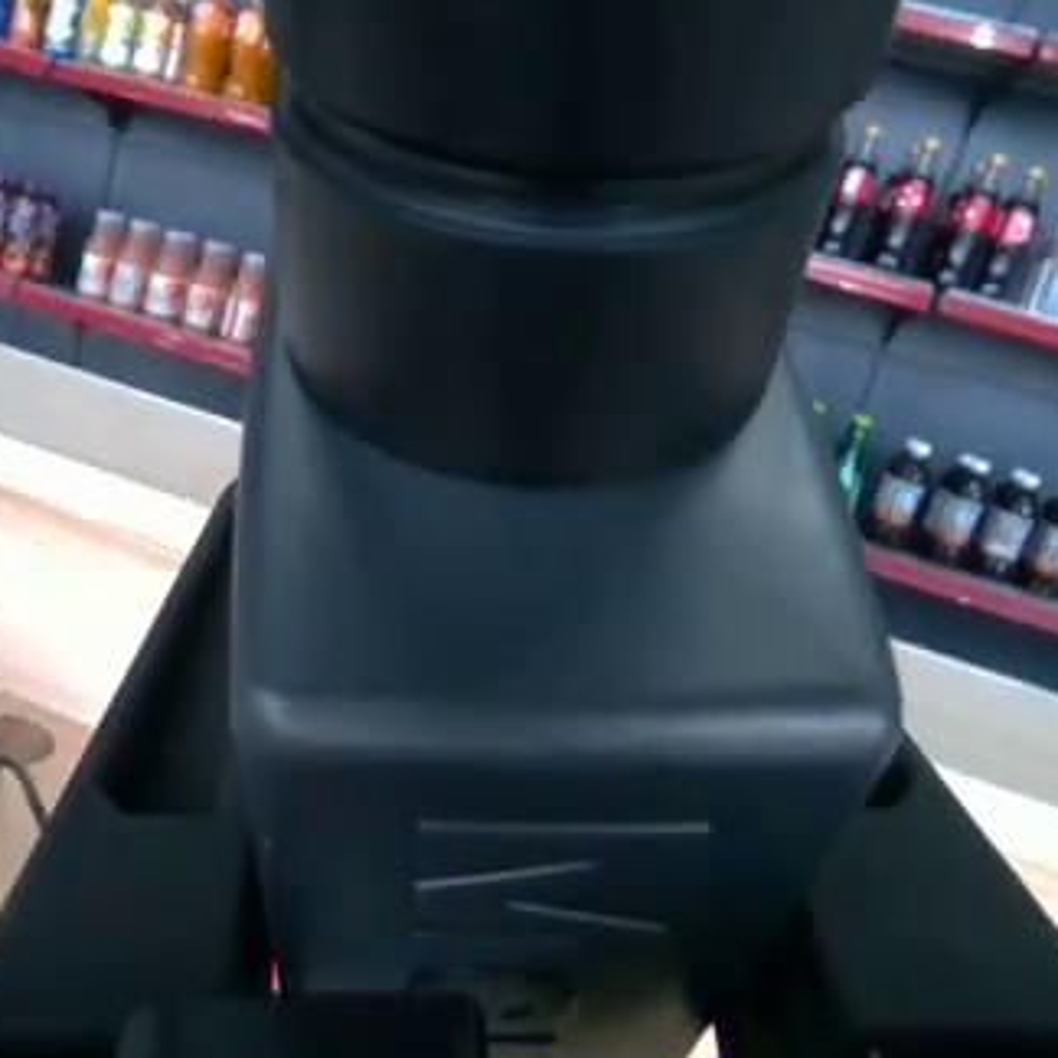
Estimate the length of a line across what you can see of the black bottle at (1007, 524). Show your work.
Actual size ≈ 16.1 cm
Edges: (991, 575), (1025, 472)
Apparent size = √((1025 − 991)² + (575 − 472)²) = 108 px
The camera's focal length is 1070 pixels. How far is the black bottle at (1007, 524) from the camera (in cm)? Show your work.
Depth = focal length × actual size ÷ apparent size = 1070 × 16.1 ÷ 108 = 159.5 cm
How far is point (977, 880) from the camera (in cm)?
7.7
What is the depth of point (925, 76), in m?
1.59
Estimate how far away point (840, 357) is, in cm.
176.4
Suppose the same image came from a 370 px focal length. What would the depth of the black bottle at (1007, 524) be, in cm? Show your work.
Depth = focal length × actual size ÷ apparent size = 370 × 16.1 ÷ 108 = 55.2 cm
